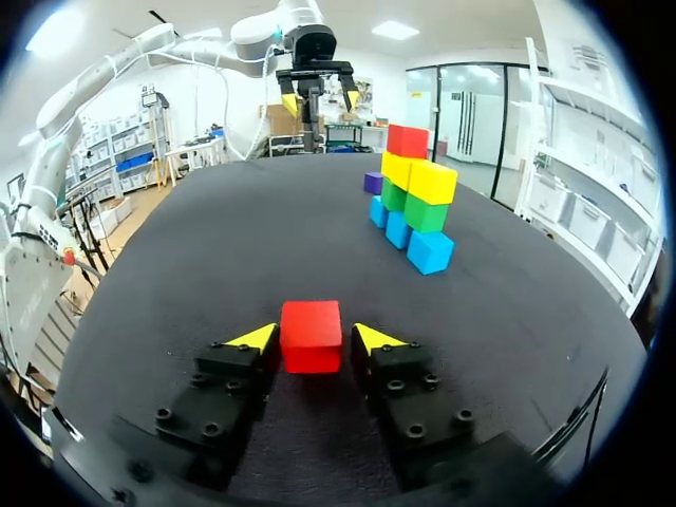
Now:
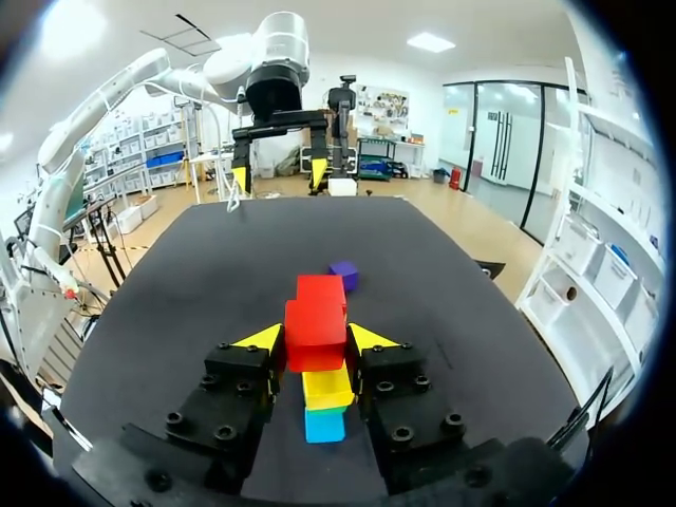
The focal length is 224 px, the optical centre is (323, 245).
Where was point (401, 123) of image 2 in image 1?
[366, 108]
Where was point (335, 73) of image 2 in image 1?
hidden
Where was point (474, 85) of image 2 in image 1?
[437, 68]
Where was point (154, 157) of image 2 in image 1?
[123, 161]
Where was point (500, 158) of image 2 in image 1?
[465, 136]
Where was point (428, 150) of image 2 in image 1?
hidden
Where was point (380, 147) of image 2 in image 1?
[347, 132]
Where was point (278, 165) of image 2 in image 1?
[247, 157]
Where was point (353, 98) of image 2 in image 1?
[322, 85]
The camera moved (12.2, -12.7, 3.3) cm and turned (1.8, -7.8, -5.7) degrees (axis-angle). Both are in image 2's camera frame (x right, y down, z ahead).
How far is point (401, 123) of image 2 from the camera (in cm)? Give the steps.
In image 1: (366, 108)
Lens distortion: too large to triangulate
Depth ≈ 397.8 cm
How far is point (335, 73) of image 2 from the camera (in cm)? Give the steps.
In image 1: hidden, so can't triangulate
Depth ≈ 335.0 cm
